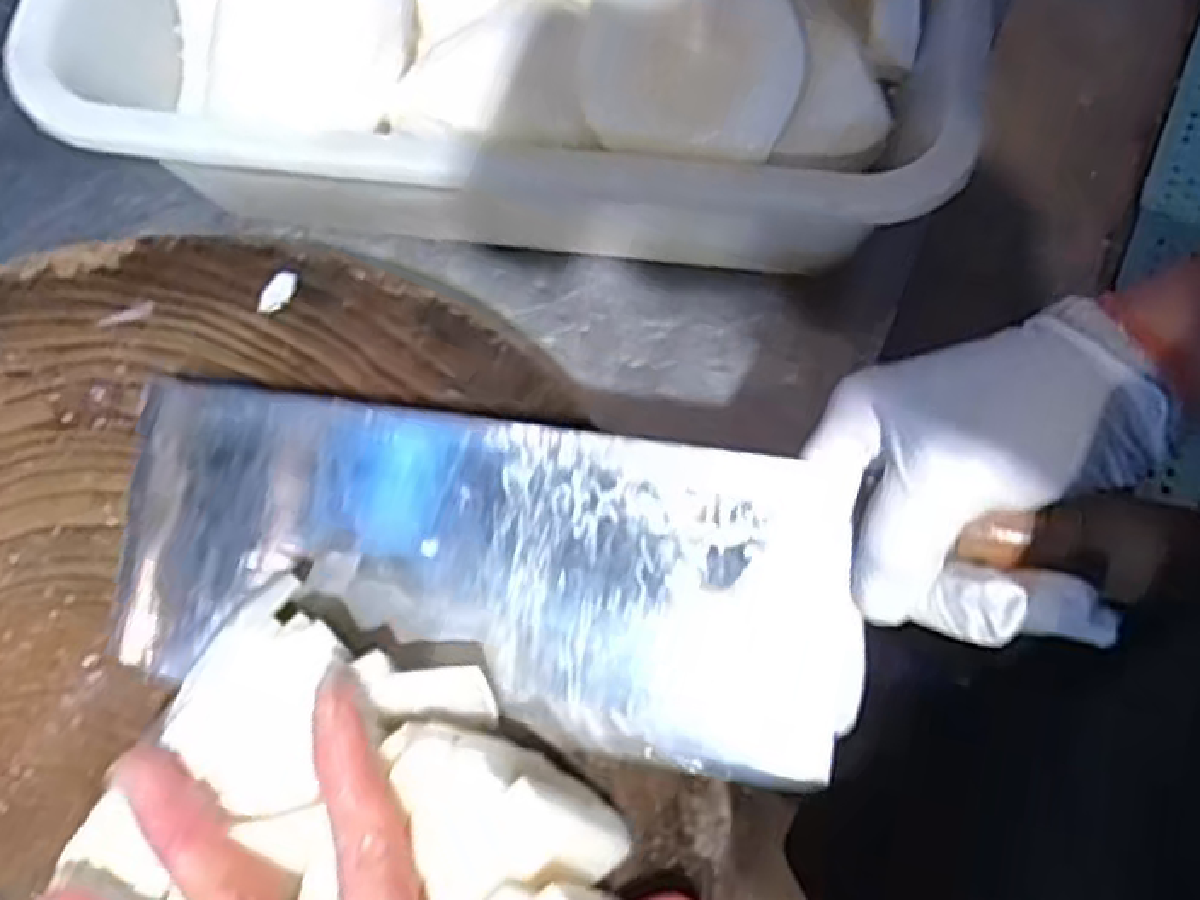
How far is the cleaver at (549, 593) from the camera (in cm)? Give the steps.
Edges: (121, 545), (876, 648)
Actual size ≈ 25.5 cm
Size in pixels = √((876 − 121)² + (648 − 545)²) = 762 px
Focal length ≈ 1100 px
Depth = focal length × actual size ÷ size in pixels = 1100 × 25.5 ÷ 762 = 36.8 cm
